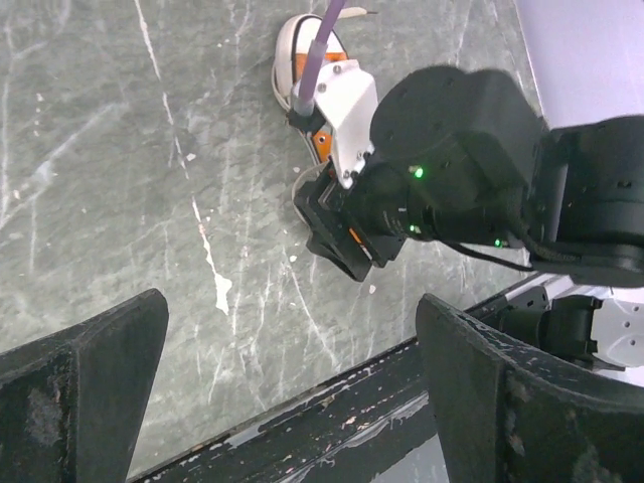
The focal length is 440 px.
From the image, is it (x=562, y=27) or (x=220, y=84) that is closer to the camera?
(x=220, y=84)

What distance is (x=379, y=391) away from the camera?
49.2 cm

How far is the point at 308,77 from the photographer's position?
287 millimetres

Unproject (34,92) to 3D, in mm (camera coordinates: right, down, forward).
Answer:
(-235, -122, 344)

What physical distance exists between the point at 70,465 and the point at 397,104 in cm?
21.0

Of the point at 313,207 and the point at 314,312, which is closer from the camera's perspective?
the point at 313,207

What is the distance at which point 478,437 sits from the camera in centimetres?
9.5

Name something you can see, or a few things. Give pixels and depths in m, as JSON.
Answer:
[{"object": "shoe", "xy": [293, 40], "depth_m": 0.437}]

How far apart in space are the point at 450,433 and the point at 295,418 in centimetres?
35.1

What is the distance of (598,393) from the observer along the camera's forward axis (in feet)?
0.213

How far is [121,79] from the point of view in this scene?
0.381 m

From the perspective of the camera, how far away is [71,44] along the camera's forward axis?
36.2 cm

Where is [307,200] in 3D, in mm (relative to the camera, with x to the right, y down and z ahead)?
(-11, -29, 310)

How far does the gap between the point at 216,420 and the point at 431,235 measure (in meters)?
0.258

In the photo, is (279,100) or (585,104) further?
(585,104)

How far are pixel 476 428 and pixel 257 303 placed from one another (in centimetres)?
34.6

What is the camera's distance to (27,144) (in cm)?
33.8

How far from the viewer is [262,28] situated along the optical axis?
0.461 meters
